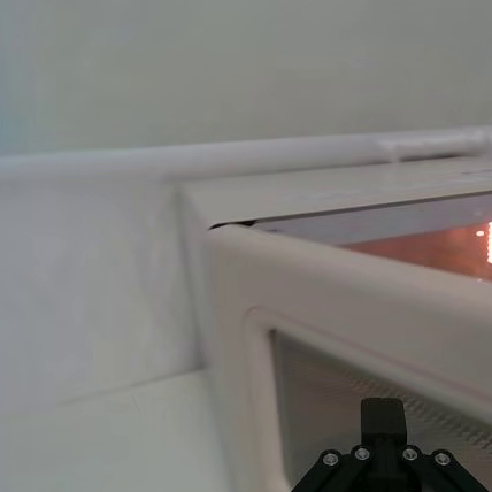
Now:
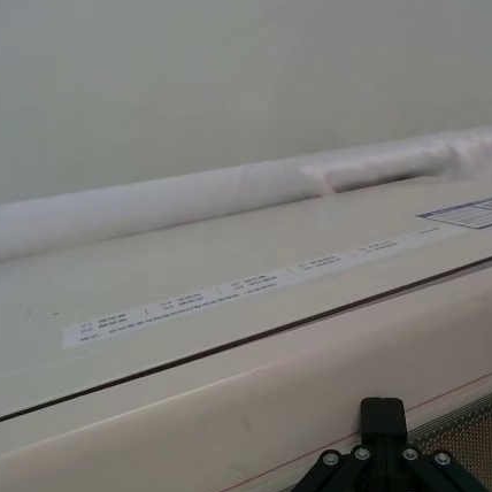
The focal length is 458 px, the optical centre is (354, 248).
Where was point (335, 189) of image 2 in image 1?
[399, 158]
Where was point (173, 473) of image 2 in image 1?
[349, 250]
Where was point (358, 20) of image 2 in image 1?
[425, 33]
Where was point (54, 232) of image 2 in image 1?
[217, 166]
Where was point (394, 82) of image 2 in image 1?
[448, 84]
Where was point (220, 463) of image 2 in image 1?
[368, 252]
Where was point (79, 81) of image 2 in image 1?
[230, 66]
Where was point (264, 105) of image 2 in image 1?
[350, 93]
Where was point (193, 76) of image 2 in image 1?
[304, 68]
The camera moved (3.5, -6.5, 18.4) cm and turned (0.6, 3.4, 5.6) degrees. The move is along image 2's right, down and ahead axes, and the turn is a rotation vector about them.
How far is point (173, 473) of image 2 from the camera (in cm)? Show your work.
Match in image 1: (349, 250)
Lens distortion: small
Corrected for the turn = (349, 250) rotated by (-0.6, -3.4, -5.6) degrees = (322, 257)
Parallax in y = 257 − 473 = -216 px
Pixels from centre = 257 − 248 = 9 px
Depth = (focal length × move down − pixels from centre × move ahead) ÷ parallax = (458 × (-6.5) − 9 × 18.4) ÷ (-216) = (-2977 − 165.6) ÷ (-216) = -3142.6 ÷ (-216) = 14.5 cm
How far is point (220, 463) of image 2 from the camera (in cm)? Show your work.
Match in image 1: (368, 252)
Lens distortion: small
Corrected for the turn = (368, 252) rotated by (-0.6, -3.4, -5.6) degrees = (341, 257)
Parallax in y = 257 − 463 = -206 px
Pixels from centre = 257 − 248 = 9 px
Depth = (focal length × move down − pixels from centre × move ahead) ÷ parallax = (458 × (-6.5) − 9 × 18.4) ÷ (-206) = (-2977 − 165.6) ÷ (-206) = -3142.6 ÷ (-206) = 15.3 cm
